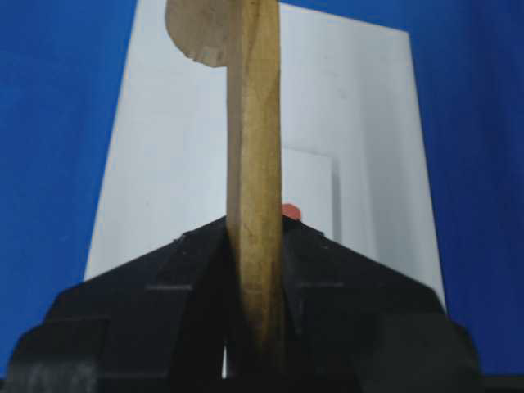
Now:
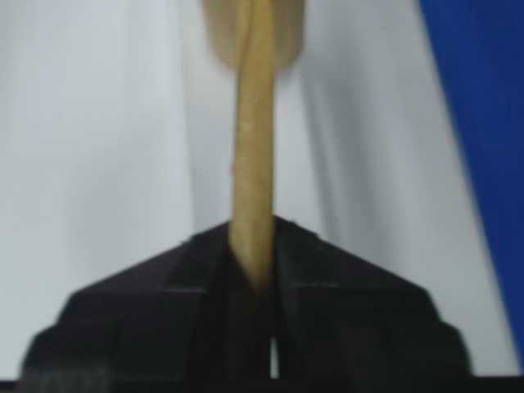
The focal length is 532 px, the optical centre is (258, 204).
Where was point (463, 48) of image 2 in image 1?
[457, 224]
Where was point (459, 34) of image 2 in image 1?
[455, 212]
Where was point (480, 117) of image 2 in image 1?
[465, 283]
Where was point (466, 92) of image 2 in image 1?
[456, 260]
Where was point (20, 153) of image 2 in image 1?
[103, 263]
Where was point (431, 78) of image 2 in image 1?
[429, 245]
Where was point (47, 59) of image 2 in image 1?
[134, 191]
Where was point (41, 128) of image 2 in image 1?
[122, 246]
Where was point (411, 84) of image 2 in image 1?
[412, 248]
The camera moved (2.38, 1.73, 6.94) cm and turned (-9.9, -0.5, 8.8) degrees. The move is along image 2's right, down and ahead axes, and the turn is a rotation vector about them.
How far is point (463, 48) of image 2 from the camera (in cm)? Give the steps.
Match in image 1: (457, 224)
Lens distortion: small
Corrected for the turn = (457, 224) rotated by (9.9, 0.5, -8.8) degrees = (459, 100)
Disparity in y = 100 − 48 = 52 px
Pixels from centre = 100 − 204 = -104 px
Depth = (focal length × move down − pixels from centre × move ahead) / disparity = (532 × 1.73 − (-104) × 6.94) / 52 = (920.36 − (-721.76)) / 52 = 1642.12 / 52 = 31.6 cm
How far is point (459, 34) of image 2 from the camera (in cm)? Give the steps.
Match in image 1: (455, 212)
Lens distortion: small
Corrected for the turn = (455, 212) rotated by (9.9, 0.5, -8.8) degrees = (456, 88)
Disparity in y = 88 − 34 = 54 px
Pixels from centre = 88 − 204 = -116 px
Depth = (focal length × move down − pixels from centre × move ahead) / disparity = (532 × 1.73 − (-116) × 6.94) / 54 = (920.36 − (-805.04)) / 54 = 1725.4 / 54 = 32.0 cm
